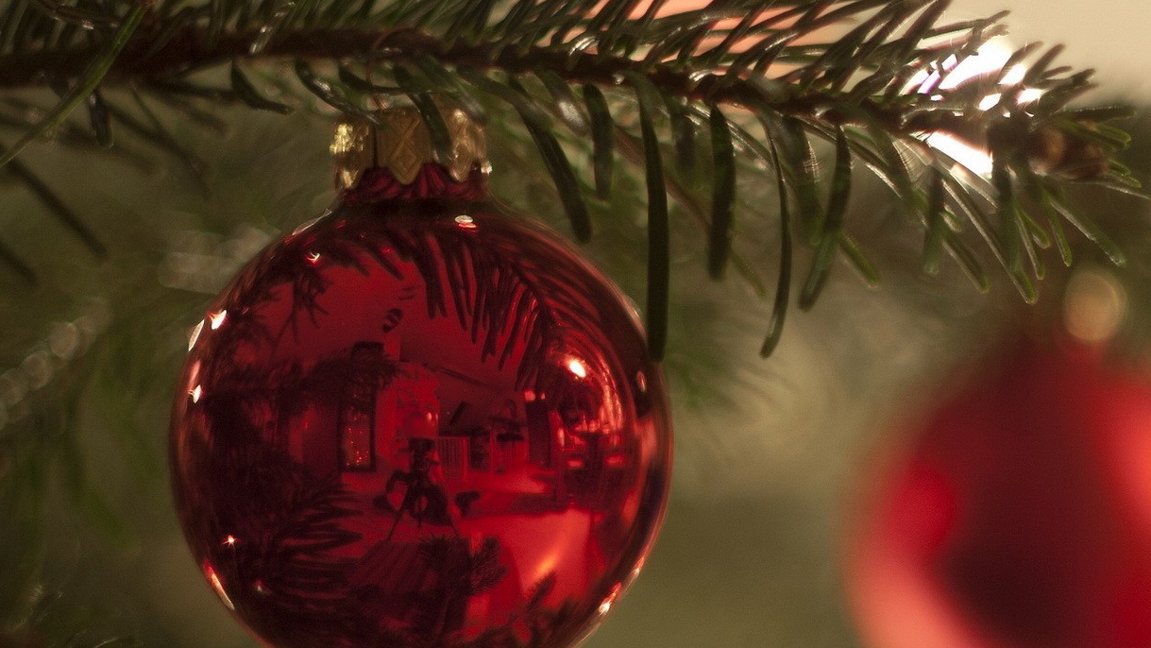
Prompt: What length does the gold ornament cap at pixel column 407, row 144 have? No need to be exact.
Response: 2 centimetres

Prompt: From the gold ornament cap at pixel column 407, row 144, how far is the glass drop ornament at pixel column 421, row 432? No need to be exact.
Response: 4 centimetres

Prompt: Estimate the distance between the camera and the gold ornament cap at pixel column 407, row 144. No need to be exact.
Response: 26 centimetres

